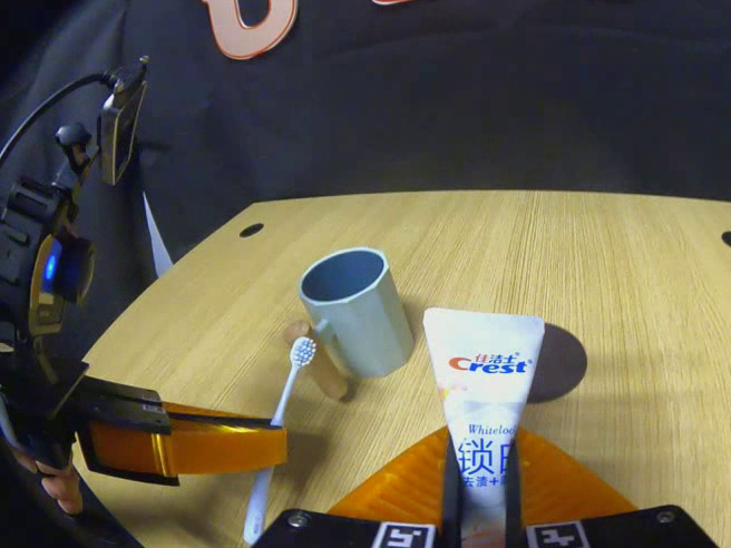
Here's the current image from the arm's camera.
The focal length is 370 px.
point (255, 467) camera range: 7.3 inches
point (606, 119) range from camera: 14.1 inches
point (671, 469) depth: 5.5 inches
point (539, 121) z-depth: 16.4 inches
